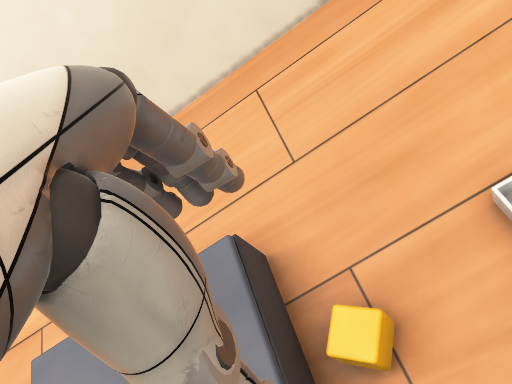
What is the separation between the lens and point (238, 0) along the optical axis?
169.3 cm

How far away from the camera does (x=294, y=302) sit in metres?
0.35

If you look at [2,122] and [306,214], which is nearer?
[2,122]

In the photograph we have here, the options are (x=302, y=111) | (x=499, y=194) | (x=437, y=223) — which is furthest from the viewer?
(x=302, y=111)

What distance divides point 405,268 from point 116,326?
269 millimetres

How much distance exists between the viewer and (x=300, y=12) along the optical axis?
180.9 centimetres

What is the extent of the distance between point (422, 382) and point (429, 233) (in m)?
0.10

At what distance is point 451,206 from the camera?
0.32 meters

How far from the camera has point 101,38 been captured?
5.378ft

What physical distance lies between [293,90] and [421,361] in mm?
285

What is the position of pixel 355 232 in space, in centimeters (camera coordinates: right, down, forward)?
(7.9, 3.2, 35.2)

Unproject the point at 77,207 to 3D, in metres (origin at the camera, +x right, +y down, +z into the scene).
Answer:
(-0.033, 0.003, 0.081)

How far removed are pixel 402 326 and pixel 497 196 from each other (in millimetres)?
107

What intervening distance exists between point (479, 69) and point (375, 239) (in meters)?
0.17

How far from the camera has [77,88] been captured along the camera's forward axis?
4.08 inches

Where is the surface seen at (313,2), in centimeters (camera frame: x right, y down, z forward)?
(23.2, -76.5, 179.5)

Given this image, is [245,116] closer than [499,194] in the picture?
No

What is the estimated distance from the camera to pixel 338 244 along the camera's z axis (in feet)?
1.16

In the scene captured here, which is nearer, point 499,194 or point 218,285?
point 499,194

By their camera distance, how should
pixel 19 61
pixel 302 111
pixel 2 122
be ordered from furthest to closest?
pixel 19 61
pixel 302 111
pixel 2 122

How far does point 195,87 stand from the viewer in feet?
6.29

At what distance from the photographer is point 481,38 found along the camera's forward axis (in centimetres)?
37.5

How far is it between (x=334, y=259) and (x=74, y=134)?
0.28m
